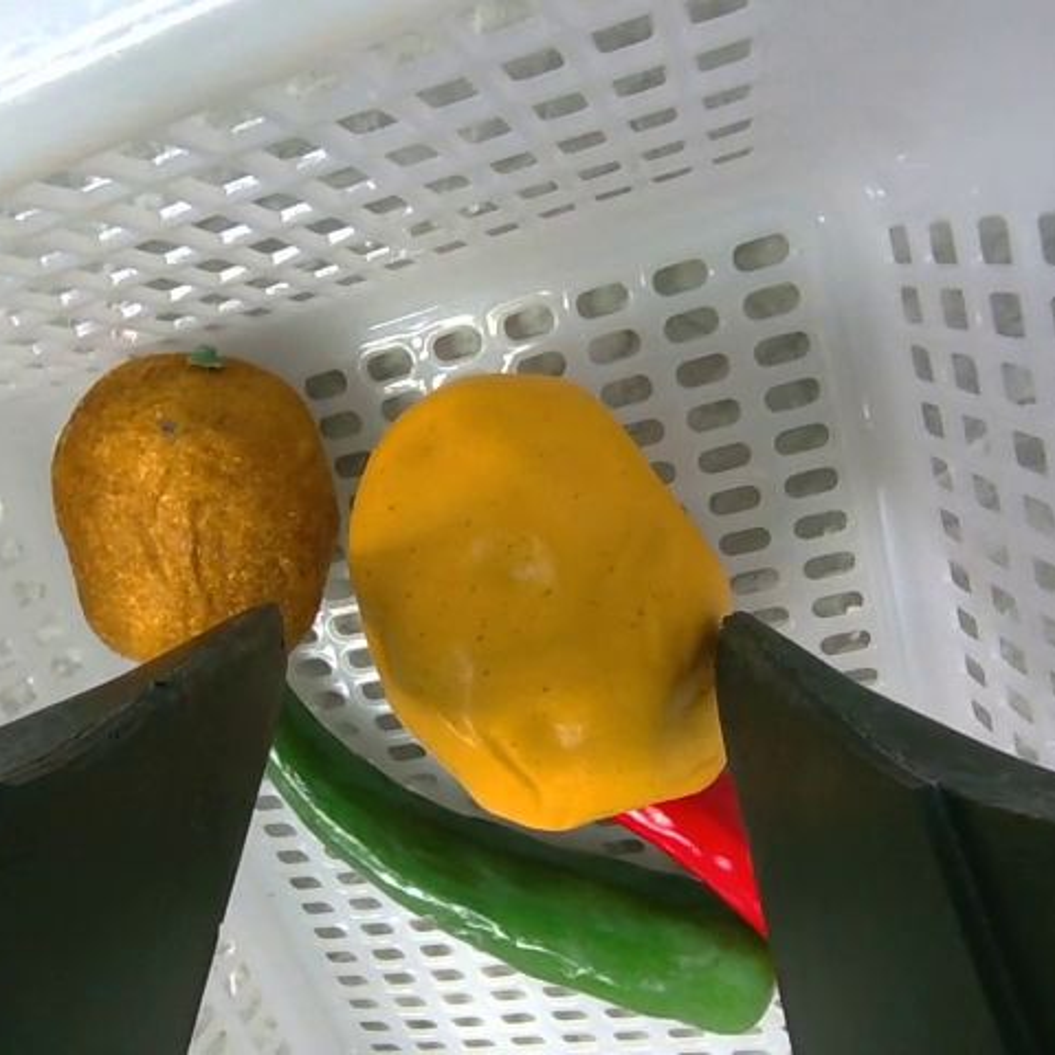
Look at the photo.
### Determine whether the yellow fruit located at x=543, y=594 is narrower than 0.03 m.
No

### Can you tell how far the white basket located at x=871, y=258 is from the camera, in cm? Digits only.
16

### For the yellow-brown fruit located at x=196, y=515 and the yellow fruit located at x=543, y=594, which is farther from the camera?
yellow-brown fruit

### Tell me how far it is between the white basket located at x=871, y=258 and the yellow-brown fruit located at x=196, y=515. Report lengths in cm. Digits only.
13

